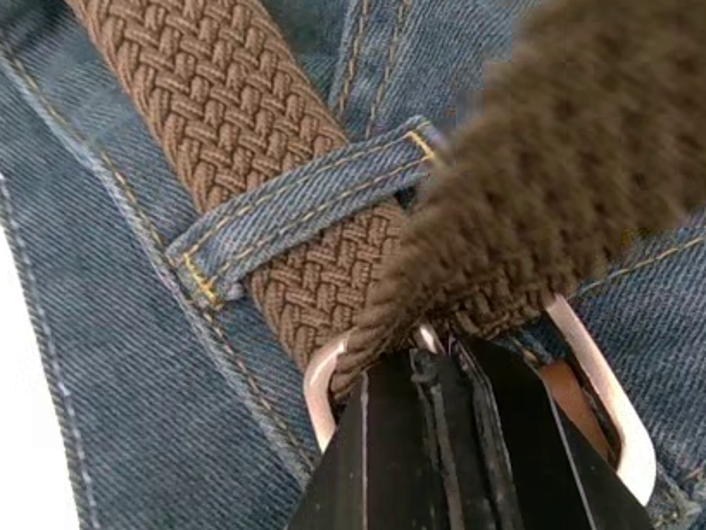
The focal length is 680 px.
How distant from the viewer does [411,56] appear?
4.99 inches

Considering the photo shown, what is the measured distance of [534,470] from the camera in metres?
0.06

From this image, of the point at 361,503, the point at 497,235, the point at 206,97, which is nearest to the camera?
the point at 361,503

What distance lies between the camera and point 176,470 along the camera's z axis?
105mm

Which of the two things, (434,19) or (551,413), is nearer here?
(551,413)

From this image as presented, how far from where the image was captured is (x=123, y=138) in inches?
5.01

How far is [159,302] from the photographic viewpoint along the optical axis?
117 millimetres

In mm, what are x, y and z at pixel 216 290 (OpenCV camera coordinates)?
(-21, 4, 109)

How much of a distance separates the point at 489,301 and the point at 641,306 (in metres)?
0.03

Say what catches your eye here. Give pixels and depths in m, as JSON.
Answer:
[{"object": "silver buckle", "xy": [618, 430], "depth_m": 0.087}]

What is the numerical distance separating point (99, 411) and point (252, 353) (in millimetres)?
28

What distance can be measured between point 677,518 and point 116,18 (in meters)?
0.12

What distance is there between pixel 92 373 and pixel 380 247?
53 millimetres

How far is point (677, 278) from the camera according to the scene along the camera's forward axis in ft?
0.32

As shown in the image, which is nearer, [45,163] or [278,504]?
[278,504]

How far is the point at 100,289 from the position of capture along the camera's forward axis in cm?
12.1

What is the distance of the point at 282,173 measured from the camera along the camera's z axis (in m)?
0.11

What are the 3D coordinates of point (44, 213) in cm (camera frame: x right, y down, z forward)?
(-5.8, -1.0, 13.1)
